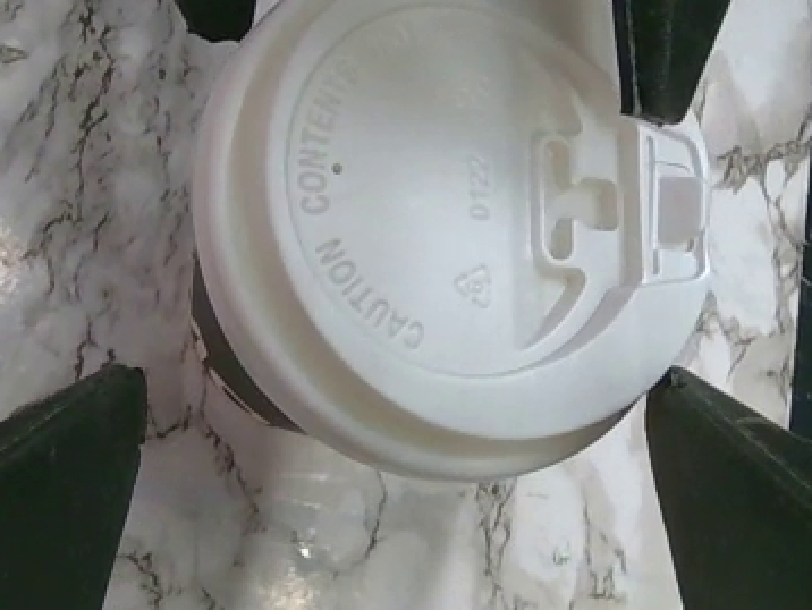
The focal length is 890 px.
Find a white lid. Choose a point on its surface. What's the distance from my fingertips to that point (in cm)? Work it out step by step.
Where the fingertips would meet: pixel (392, 390), depth: about 14.9 cm
White lid: pixel (452, 255), depth: about 13.4 cm
Ahead = object depth - fingertip depth = 13.4 - 14.9 = -1.5 cm
Right of the fingertips: about 1.0 cm
Down from the fingertips: about -2.2 cm
Total distance = sqrt(ahead^2 + right^2 + down^2) = sqrt((-1.5)^2 + 1.0^2 + (-2.2)^2) = 2.8 cm
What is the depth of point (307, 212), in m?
0.125
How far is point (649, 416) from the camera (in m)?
0.151
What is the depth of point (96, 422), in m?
0.129
